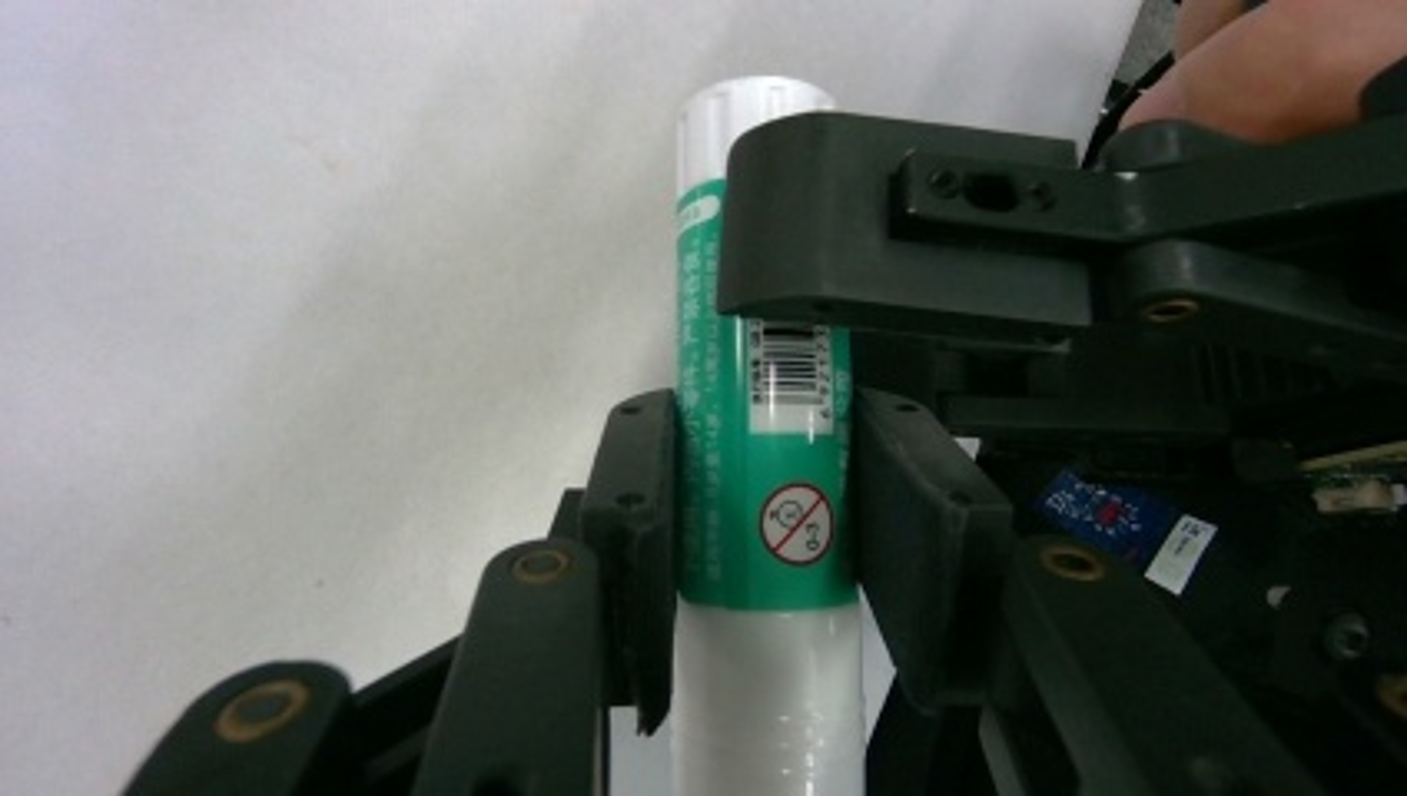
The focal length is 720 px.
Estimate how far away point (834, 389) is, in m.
0.087
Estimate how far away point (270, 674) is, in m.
0.057
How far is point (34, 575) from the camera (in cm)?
13.5
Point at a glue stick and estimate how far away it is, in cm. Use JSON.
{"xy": [768, 704], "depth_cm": 7.5}
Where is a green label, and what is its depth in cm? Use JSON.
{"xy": [764, 369], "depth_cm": 8.6}
